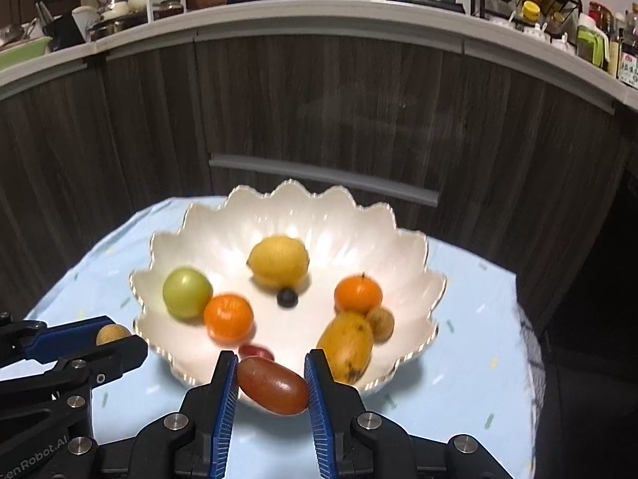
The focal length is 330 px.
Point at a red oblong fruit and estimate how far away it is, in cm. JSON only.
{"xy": [272, 384], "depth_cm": 10.8}
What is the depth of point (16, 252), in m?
0.695
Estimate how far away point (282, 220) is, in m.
0.390
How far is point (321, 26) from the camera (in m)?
0.494
